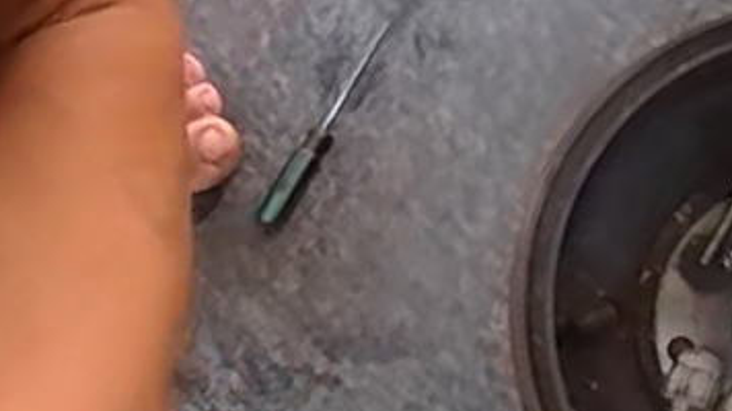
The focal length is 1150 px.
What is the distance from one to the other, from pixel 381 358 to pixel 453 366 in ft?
0.110

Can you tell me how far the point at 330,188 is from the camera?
54.9 centimetres

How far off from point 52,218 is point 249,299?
0.226 m

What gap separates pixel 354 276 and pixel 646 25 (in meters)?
0.189

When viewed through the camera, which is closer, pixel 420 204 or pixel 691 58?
pixel 691 58

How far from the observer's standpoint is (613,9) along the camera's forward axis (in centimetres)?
56.2

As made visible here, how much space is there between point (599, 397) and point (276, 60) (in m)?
0.222

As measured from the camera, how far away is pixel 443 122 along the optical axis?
0.548m

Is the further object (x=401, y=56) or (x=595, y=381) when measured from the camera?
(x=401, y=56)

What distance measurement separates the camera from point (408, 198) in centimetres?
54.3

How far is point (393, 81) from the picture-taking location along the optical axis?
0.554 m

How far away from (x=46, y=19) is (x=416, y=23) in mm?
266

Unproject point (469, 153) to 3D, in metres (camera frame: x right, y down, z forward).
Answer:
(0.049, -0.025, 0.542)

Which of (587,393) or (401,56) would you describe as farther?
(401,56)

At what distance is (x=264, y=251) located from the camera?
54.5 cm

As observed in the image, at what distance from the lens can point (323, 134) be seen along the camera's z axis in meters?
0.554

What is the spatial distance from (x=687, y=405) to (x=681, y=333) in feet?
0.134

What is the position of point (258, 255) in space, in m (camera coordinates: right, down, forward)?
(-0.051, 0.024, 0.545)

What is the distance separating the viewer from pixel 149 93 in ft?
1.108

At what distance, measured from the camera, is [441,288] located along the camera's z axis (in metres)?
0.533

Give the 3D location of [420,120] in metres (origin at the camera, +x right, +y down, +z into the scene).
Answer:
(0.026, -0.041, 0.549)
